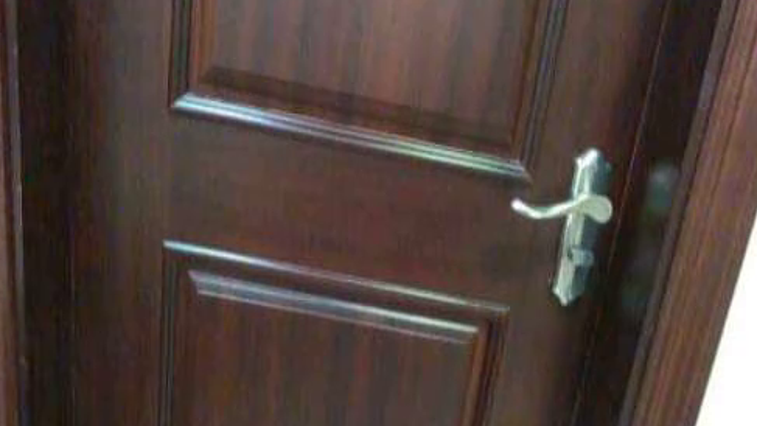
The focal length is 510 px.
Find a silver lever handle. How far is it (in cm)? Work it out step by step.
Location: (594, 207)
Edges: (512, 204), (611, 209)
Size in the image = sqrt((611 - 512)^2 + (209 - 204)^2) = 99 px
Real size ≈ 11.6 cm
Distance from the camera = focal length * real size / size in the image = 510 * 11.6 / 99 = 59.8 cm
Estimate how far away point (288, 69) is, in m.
0.595
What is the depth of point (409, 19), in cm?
58.3
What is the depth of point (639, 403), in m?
0.566
